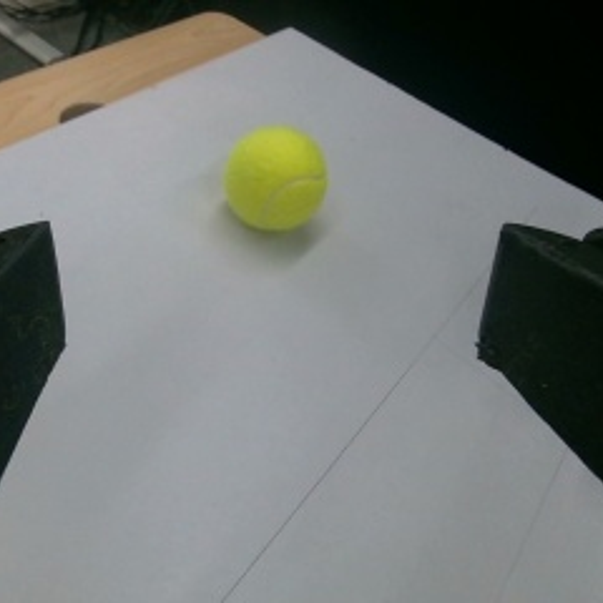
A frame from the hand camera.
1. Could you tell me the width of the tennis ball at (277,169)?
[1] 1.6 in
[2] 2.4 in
[2] 2.4 in
